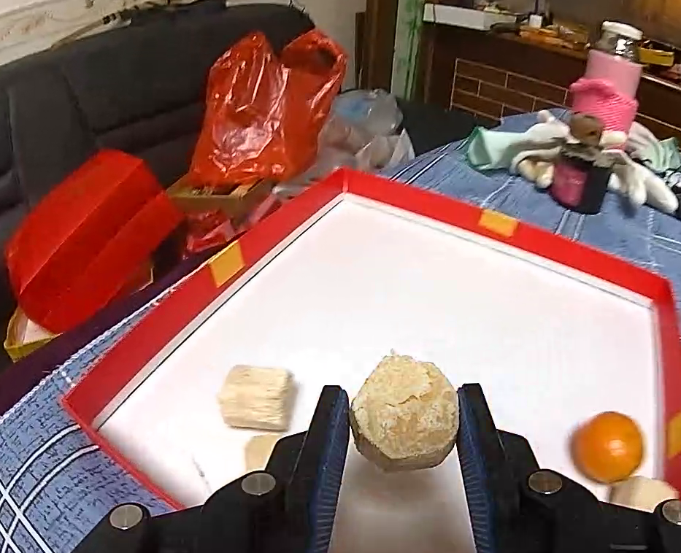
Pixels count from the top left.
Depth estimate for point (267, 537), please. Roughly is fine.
~0.07 m
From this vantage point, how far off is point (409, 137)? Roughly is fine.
~1.09 m
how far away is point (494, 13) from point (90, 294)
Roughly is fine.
~1.28 m
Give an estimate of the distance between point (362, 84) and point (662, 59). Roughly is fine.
~1.10 m
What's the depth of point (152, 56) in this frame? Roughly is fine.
~0.95 m
